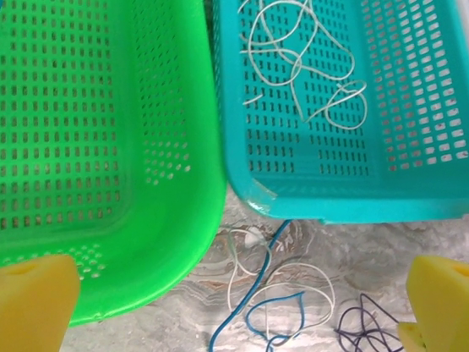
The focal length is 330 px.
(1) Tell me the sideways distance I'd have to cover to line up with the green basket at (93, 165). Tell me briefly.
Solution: 4.4 inches left.
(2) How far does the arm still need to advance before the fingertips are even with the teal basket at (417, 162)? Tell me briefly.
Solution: Still 9.3 inches.
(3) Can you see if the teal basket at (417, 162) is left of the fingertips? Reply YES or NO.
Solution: NO
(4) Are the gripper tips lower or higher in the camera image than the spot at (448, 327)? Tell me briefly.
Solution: In the camera image, the gripper tips appear higher than the spot at (448, 327).
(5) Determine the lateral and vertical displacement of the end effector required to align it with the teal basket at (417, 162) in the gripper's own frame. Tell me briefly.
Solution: Move 7.2 inches right and 3.4 inches down.
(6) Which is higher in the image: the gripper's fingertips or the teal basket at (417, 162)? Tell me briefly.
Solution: The teal basket at (417, 162) is higher in the image.
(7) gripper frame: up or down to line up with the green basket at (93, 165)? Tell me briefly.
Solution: Go down.
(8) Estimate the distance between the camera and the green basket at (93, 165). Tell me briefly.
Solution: 9.7 inches, roughly.
